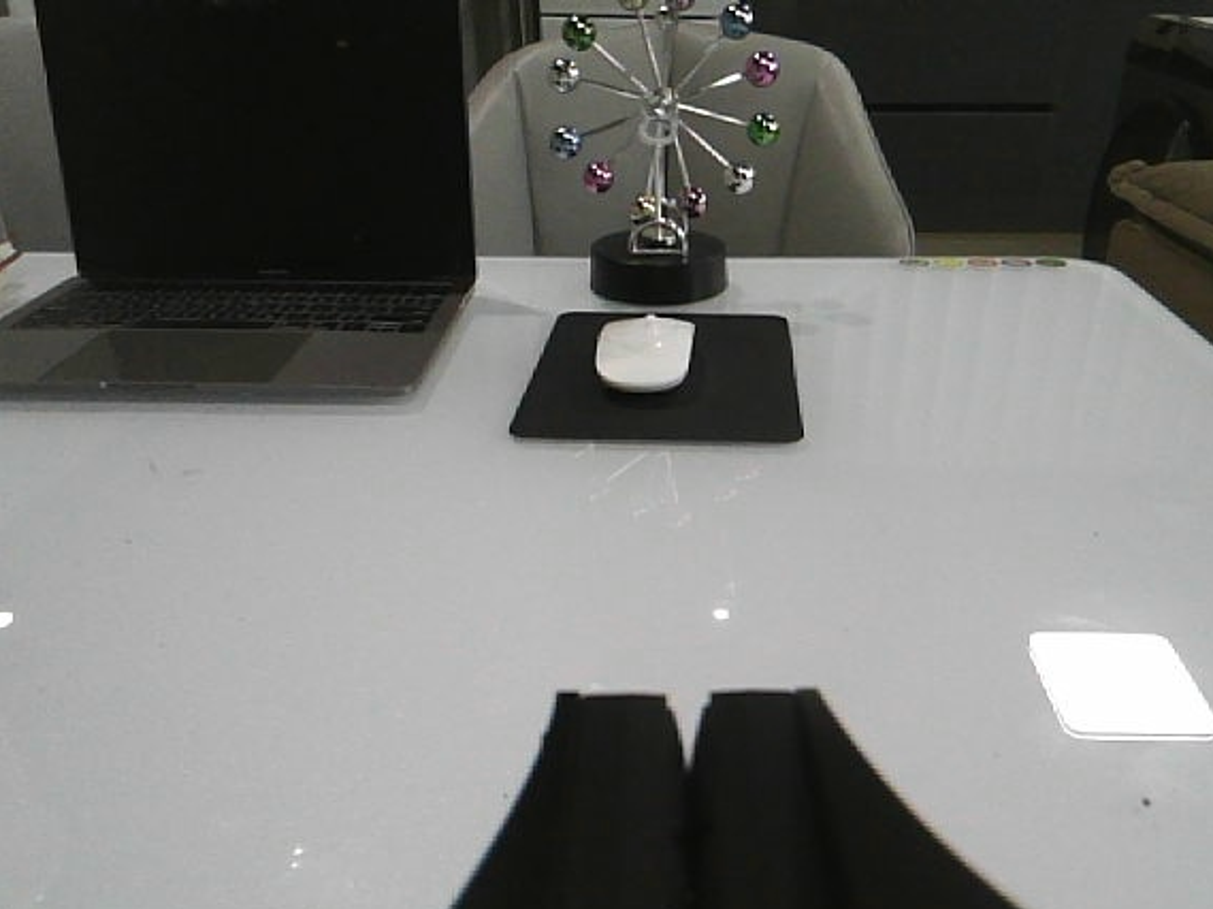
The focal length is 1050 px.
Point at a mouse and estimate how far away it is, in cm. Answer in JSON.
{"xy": [651, 353], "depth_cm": 62.8}
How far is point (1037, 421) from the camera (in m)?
0.603
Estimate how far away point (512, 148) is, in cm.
98.9
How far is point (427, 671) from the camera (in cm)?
40.0
